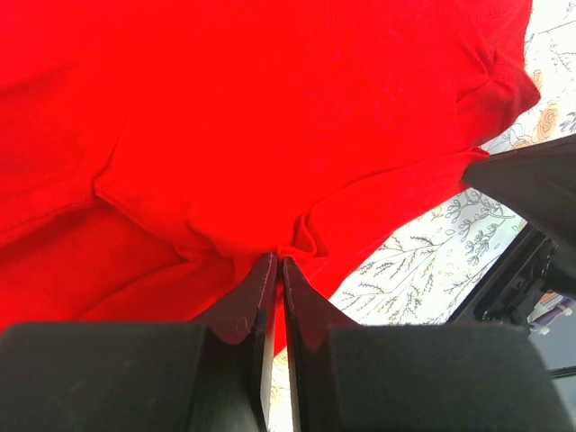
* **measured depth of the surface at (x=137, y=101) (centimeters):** 12.5
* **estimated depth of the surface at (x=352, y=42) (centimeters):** 15.7
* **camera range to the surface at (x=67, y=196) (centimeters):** 11.9
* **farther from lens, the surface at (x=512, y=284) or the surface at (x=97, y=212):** surface at (x=512, y=284)
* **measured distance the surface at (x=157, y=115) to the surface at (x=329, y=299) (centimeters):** 13.8
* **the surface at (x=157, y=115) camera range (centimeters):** 13.0
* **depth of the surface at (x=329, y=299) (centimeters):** 20.8
